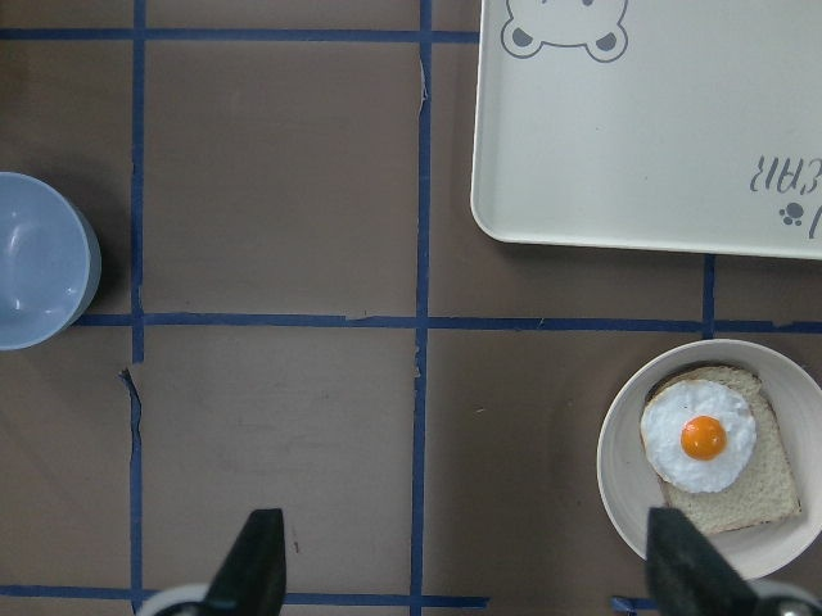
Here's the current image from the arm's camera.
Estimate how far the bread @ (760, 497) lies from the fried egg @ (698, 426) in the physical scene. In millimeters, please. 84 millimeters
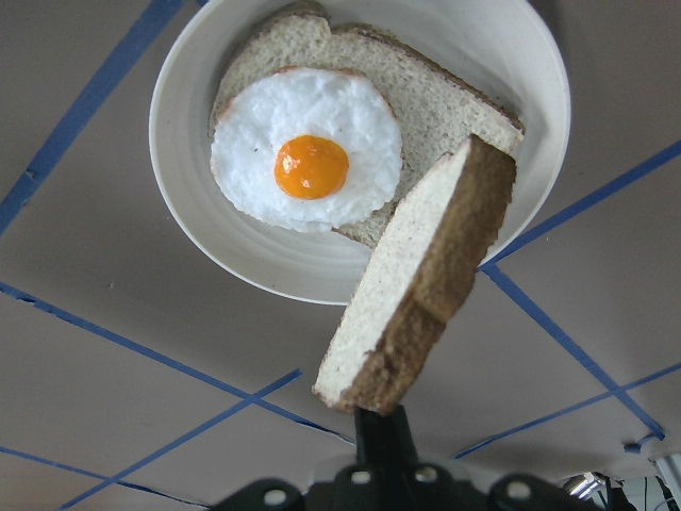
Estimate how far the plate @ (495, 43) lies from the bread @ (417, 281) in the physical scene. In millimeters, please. 136 millimeters
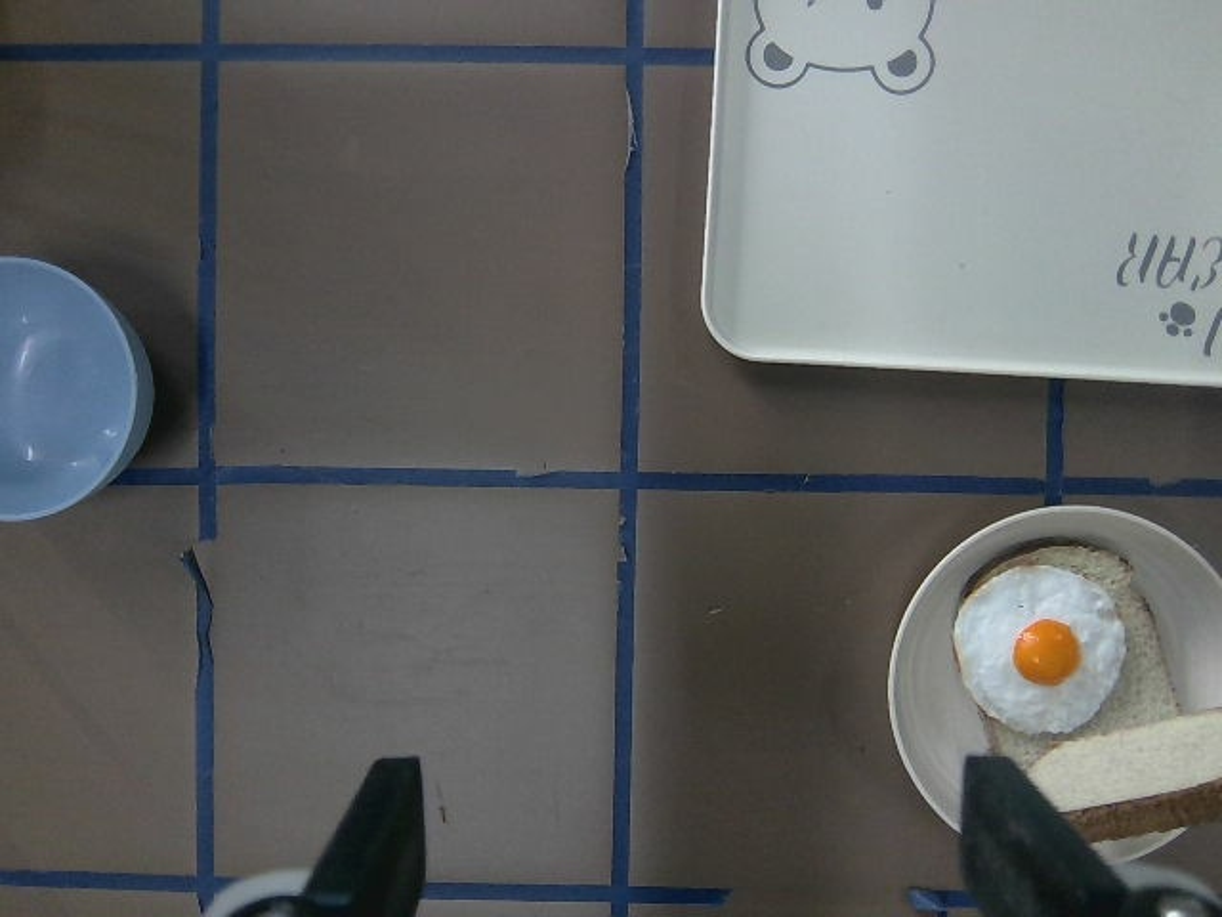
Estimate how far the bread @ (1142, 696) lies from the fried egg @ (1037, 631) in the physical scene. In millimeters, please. 74 millimeters
